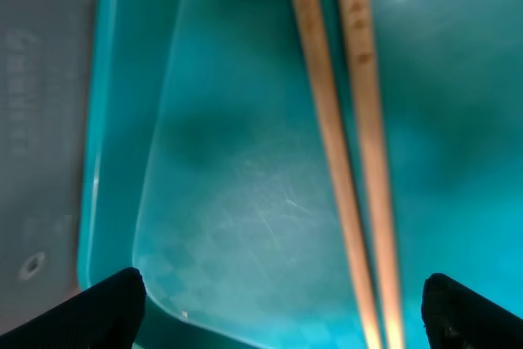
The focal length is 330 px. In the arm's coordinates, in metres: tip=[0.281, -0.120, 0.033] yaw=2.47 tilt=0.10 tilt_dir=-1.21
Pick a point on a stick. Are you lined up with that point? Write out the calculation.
Stick: pixel (345, 205)
Going straight down, the gripper lands at: (290, 220)
Offset right in the image ≈ 0.021 m
Offset up in the image ≈ 0.008 m
Image right, in the arm's axes = (cos(yaw), sin(yaw)) = (cos(2.47), sin(2.47)) = (-0.783, 0.622)
Image up, in the arm's axes = (-sin(yaw), cos(yaw)) = (-0.622, -0.783)
Move = offset right × image right + offset up × image up = 0.021 × (-0.783, 0.622) + 0.008 × (-0.622, -0.783) = (-0.021, 0.007) m
New position = tip + move = (0.281, -0.120) + (-0.021, 0.007) = (0.260, -0.113) m
Distance to move = √((-0.021)² + 0.007²) = 0.022 m
Lined up (within 0.02 m)? 0.022 ≥ 0.02, so no
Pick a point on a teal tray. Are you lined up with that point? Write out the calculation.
Teal tray: pixel (209, 204)
Going straight down, the gripper lands at: (290, 220)
Offset right in the image ≈ -0.032 m
Offset up in the image ≈ 0.005 m
Image right, in the arm's axes = (cos(yaw), sin(yaw)) = (cos(2.47), sin(2.47)) = (-0.783, 0.622)
Image up, in the arm's axes = (-sin(yaw), cos(yaw)) = (-0.622, -0.783)
Move = offset right × image right + offset up × image up = -0.032 × (-0.783, 0.622) + 0.005 × (-0.622, -0.783) = (0.022, -0.024) m
New position = tip + move = (0.281, -0.120) + (0.022, -0.024) = (0.303, -0.144) m
Distance to move = √(0.022² + (-0.024)²) = 0.033 m
Lined up (within 0.02 m)? 0.033 ≥ 0.02, so no
